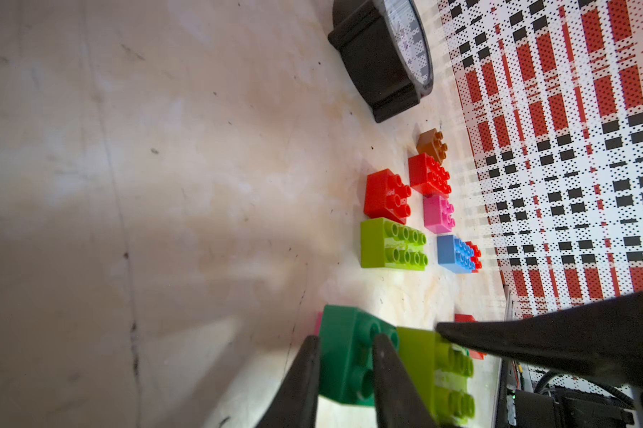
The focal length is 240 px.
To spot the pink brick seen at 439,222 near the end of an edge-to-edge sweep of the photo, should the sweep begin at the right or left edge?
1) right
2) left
2
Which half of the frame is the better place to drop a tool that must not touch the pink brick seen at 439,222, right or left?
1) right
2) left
2
